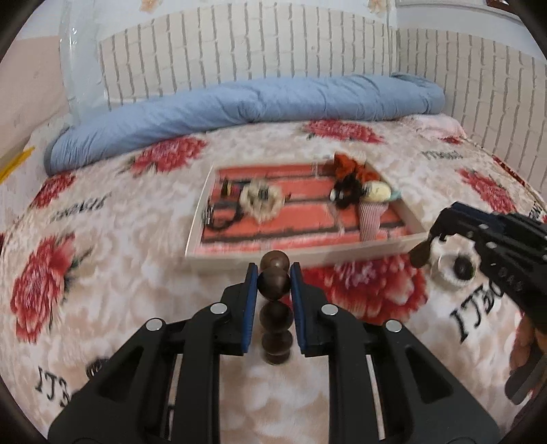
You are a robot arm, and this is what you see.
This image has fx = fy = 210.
depth of the point at (251, 166) (millimeters)	415
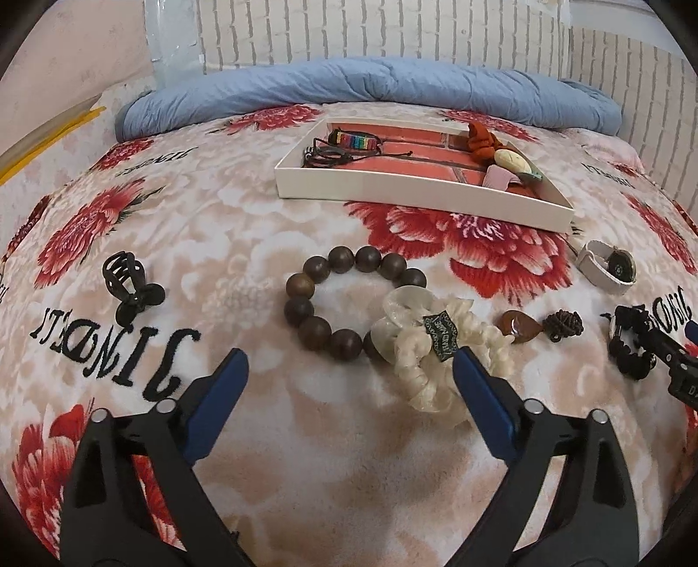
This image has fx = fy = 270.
depth of the point at (255, 312) (millimeters)	173
